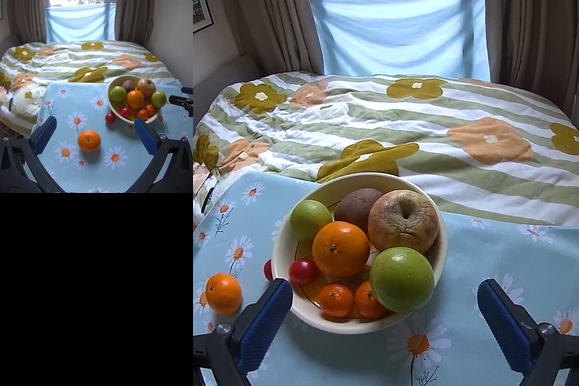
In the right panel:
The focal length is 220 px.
1. The green apple located at x=402, y=279 or the daisy-print tablecloth located at x=508, y=261: which one is nearer the camera?
Of the green apple located at x=402, y=279 and the daisy-print tablecloth located at x=508, y=261, the camera is closer to the green apple.
2. Give an estimate of the distance between the green apple located at x=402, y=279 and the brownish apple located at x=404, y=222.
As the crow flies, the green apple located at x=402, y=279 to the brownish apple located at x=404, y=222 is 2.4 inches.
3. Say the depth of the brownish apple located at x=404, y=222.
The range from the camera to the brownish apple located at x=404, y=222 is 7.9 inches.
